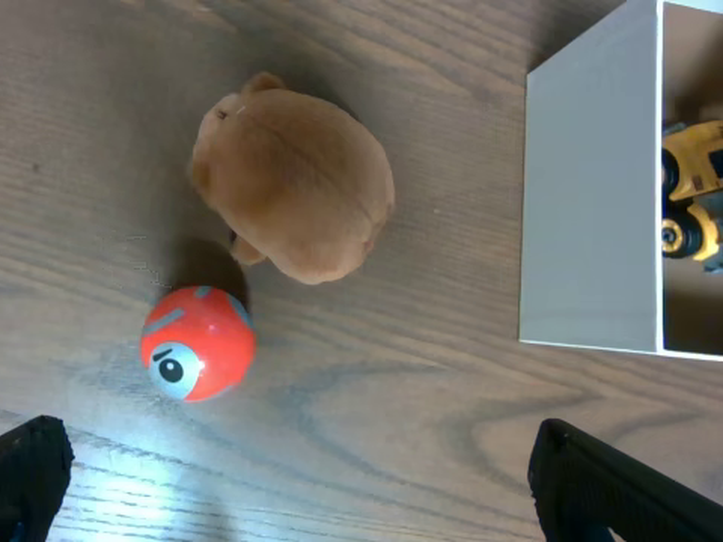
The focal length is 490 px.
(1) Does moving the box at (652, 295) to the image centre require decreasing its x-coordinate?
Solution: yes
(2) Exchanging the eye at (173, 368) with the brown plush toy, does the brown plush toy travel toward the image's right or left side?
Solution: left
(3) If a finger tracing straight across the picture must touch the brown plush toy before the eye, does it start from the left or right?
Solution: right
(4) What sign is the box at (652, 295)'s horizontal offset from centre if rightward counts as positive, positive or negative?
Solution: positive
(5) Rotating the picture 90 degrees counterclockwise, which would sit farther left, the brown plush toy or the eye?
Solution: the brown plush toy
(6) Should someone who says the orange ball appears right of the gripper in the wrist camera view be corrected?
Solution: yes
